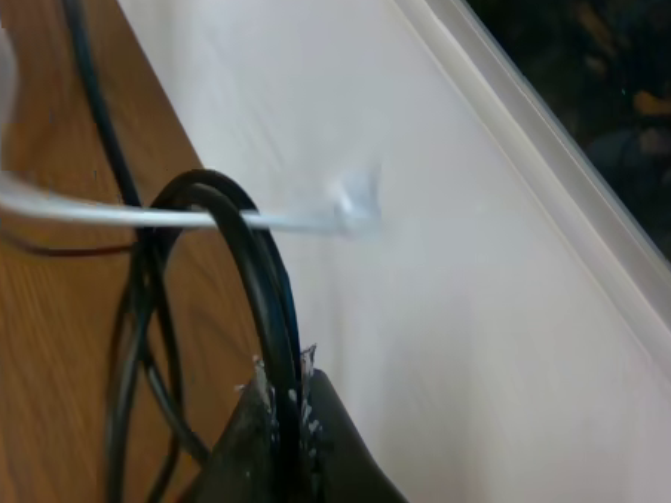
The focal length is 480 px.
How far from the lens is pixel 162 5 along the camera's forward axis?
64.3 cm

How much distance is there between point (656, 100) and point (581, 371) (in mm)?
2065

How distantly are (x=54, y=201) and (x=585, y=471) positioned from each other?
58.1cm

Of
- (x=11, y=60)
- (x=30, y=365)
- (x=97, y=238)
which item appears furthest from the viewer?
(x=11, y=60)

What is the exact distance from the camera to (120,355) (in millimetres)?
487

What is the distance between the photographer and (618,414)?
0.375 m

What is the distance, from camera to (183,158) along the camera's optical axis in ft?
2.152

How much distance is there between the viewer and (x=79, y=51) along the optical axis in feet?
2.101

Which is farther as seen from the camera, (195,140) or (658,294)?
(195,140)

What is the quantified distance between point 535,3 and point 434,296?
2.241 metres

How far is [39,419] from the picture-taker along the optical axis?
1.374 ft

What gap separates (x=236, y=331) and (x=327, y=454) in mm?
530

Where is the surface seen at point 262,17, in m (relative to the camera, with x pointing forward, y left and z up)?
(0.519, 0.081, 0.258)

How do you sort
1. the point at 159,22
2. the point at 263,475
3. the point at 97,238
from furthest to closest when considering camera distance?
the point at 159,22 > the point at 97,238 > the point at 263,475

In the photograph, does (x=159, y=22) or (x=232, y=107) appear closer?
(x=232, y=107)

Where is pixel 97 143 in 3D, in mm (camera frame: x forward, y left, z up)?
(588, 307, 140)

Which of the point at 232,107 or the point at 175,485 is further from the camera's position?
the point at 232,107

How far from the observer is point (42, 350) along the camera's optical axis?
0.445 m

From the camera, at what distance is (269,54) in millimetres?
526

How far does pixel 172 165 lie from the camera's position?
64.0 cm

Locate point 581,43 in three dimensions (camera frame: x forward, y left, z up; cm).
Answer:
(213.7, -103.0, 88.0)

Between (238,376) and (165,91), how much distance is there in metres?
0.432

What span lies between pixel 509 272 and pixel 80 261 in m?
0.434
